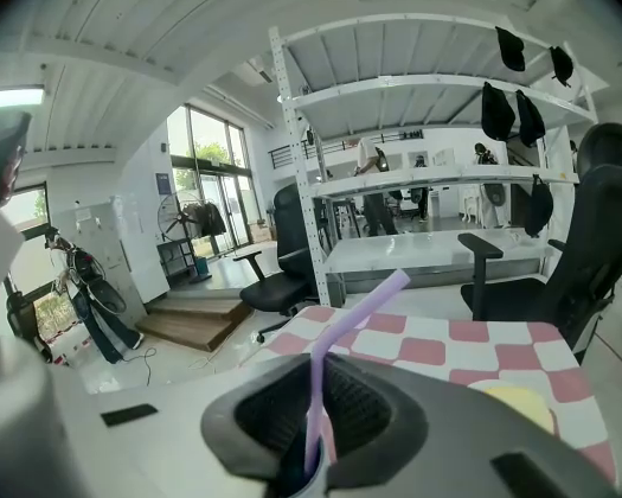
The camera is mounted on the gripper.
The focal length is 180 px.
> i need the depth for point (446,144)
3.88 metres, roughly.
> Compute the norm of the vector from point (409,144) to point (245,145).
5.42 metres or so.
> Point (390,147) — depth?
Depth: 5.23 metres.
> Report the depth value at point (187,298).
Estimated at 2.09 metres.
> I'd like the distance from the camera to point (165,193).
Roughly 2.89 metres.
